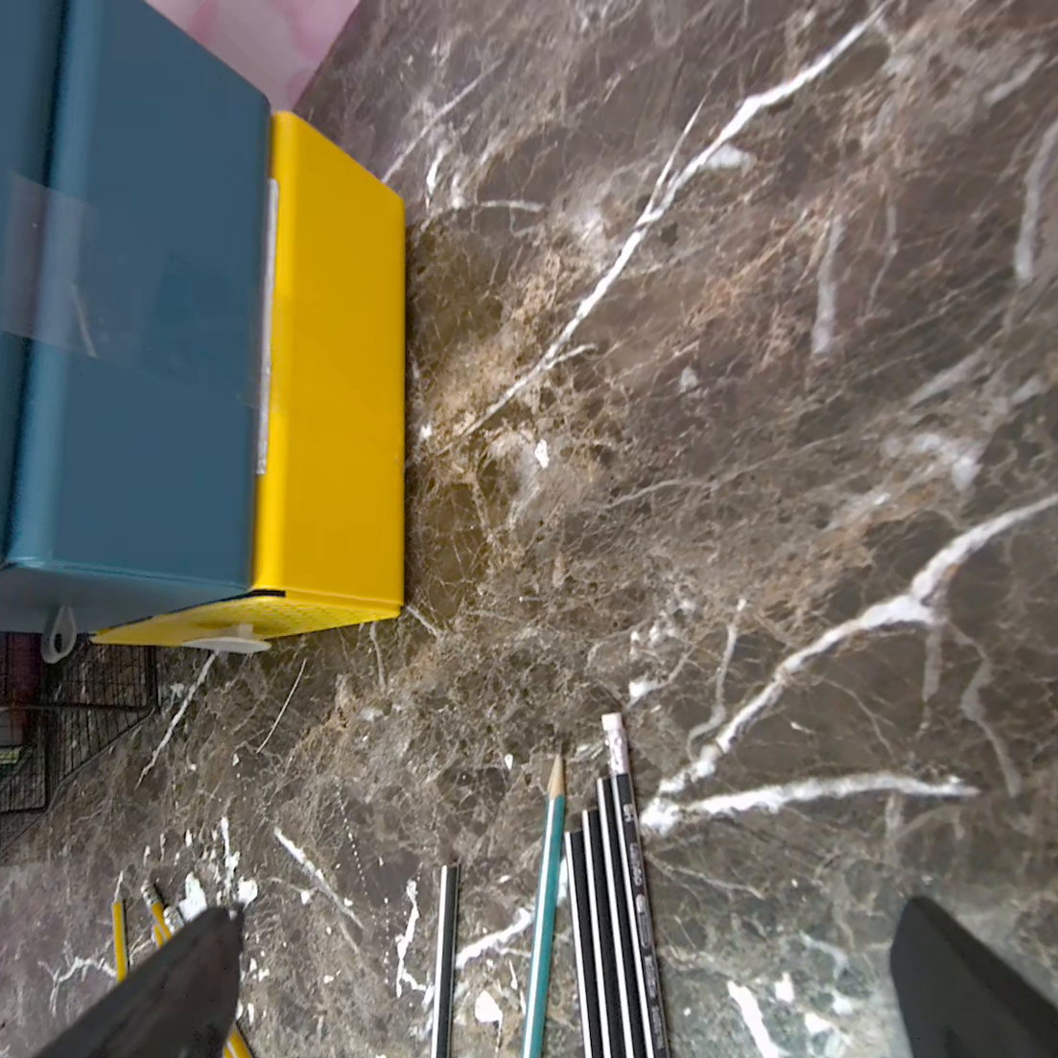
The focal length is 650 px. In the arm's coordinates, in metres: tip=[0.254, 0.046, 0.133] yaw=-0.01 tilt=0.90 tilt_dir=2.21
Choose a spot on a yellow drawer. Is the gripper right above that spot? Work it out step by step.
Yellow drawer: pixel (328, 377)
Spot straight below the gripper: (813, 838)
Gap right in the picture ≈ -0.175 m
Gap up in the picture ≈ 0.168 m
Picture right, in the arm's axes = (cos(yaw), sin(yaw)) = (cos(-0.01), sin(-0.01)) = (1.000, -0.010)
Picture up, in the arm's axes = (-sin(yaw), cos(yaw)) = (0.010, 1.000)
Move = gap right × picture right + gap up × picture up = -0.175 × (1.000, -0.010) + 0.168 × (0.010, 1.000) = (-0.173, 0.170) m
Goal = tip + move = (0.254, 0.046) + (-0.173, 0.170) = (0.081, 0.216) m
Distance to move = √((-0.173)² + 0.170²) = 0.243 m
Lined up (within 0.02 m)? 0.243 ≥ 0.02, so no
